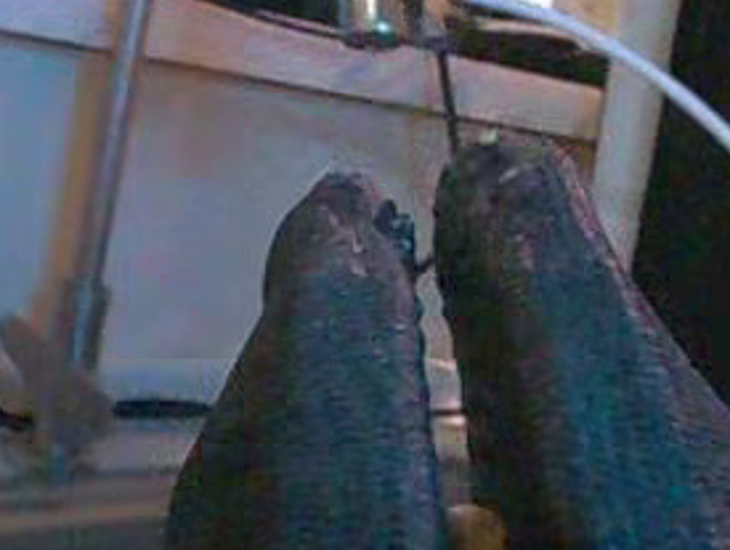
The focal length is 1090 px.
**Find the distance between the surface at [617, 174] and the camera. Tell me briefly.**
Maybe 644mm.

**How far away from the viewer does the surface at [603, 131] sit? Tell me briefly.**
Roughly 662mm.

**Estimate the distance from the camera to the surface at [662, 447]. Tell me briefly.**
Close to 64mm.

